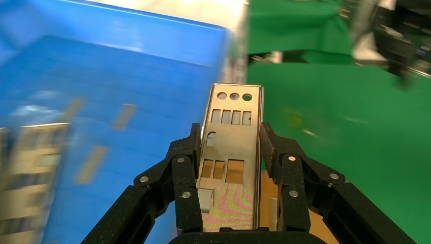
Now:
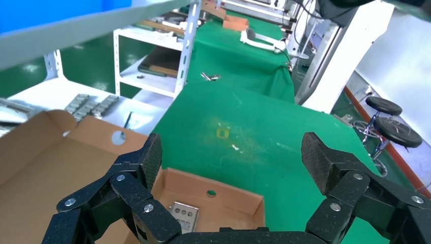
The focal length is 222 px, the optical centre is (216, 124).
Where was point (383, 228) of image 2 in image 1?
on the gripper
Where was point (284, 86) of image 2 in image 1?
[339, 36]
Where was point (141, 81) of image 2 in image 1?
hidden
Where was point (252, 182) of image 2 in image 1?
[333, 163]
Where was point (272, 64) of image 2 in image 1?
[321, 15]
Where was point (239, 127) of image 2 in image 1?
[307, 110]
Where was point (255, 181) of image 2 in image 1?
[335, 162]
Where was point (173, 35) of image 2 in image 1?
hidden
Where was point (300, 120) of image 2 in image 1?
[367, 85]
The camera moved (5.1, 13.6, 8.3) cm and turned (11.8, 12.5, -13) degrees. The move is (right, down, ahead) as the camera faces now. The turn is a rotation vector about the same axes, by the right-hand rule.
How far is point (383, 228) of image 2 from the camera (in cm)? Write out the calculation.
Same point in image 1: it moves with the camera, so can't triangulate
Depth by eye ≈ 10.1 cm
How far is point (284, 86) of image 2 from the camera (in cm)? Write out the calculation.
Same point in image 1: (339, 36)
Lens distortion: small
With the camera's turn undone = (339, 36) rotated by (-11.8, -12.5, 13) degrees = (287, 111)
Shift in y = 111 − 86 = 25 px
Pixels from centre = 111 − 124 = -13 px
Depth = (focal length × move down − pixels from centre × move ahead) / shift = (222 × 13.6 − (-13) × 8.3) / 25 = (3019.2 − (-107.9)) / 25 = 3127.1 / 25 = 125.1 cm
